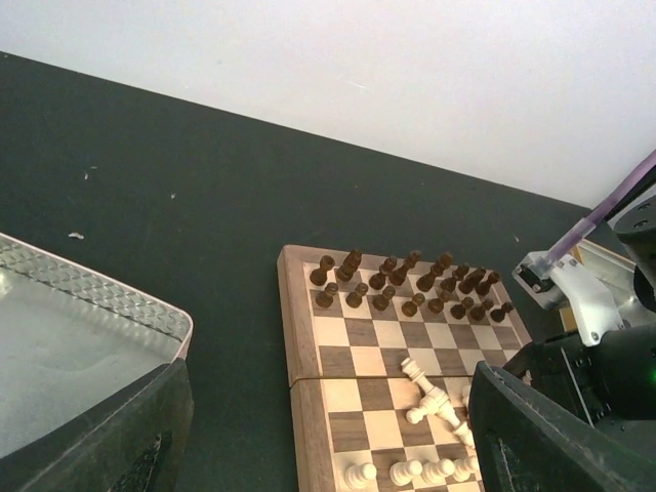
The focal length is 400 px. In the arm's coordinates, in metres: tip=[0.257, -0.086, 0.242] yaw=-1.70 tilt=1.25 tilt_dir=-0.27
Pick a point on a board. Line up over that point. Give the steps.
Board: pixel (350, 420)
Going straight down, the gripper lands: below the picture
Gap right in the picture: about 0.097 m
Gap up in the picture: about 0.081 m
Picture right, in the arm's axes = (cos(yaw), sin(yaw)) = (cos(-1.70), sin(-1.70)) = (-0.129, -0.992)
Picture up, in the arm's axes = (-sin(yaw), cos(yaw)) = (0.992, -0.129)
Move = gap right * picture right + gap up * picture up = 0.097 * (-0.129, -0.992) + 0.081 * (0.992, -0.129) = (0.068, -0.107) m
Target = tip + move = (0.257, -0.086) + (0.068, -0.107) = (0.325, -0.193) m
Distance to move = sqrt(0.068^2 + (-0.107)^2) = 0.127 m
Lined up to begin with (within 0.02 m)? 0.127 >= 0.02, so no
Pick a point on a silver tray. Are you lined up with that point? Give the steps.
Silver tray: pixel (80, 333)
Going straight down, the gripper lands: below the picture
Gap right in the picture: about -0.118 m
Gap up in the picture: about 0.123 m
Picture right, in the arm's axes = (cos(yaw), sin(yaw)) = (cos(-1.70), sin(-1.70)) = (-0.129, -0.992)
Picture up, in the arm's axes = (-sin(yaw), cos(yaw)) = (0.992, -0.129)
Move = gap right * picture right + gap up * picture up = -0.118 * (-0.129, -0.992) + 0.123 * (0.992, -0.129) = (0.137, 0.101) m
Target = tip + move = (0.257, -0.086) + (0.137, 0.101) = (0.394, 0.015) m
Distance to move = sqrt(0.137^2 + 0.101^2) = 0.170 m
Lined up (within 0.02 m)? 0.170 >= 0.02, so no
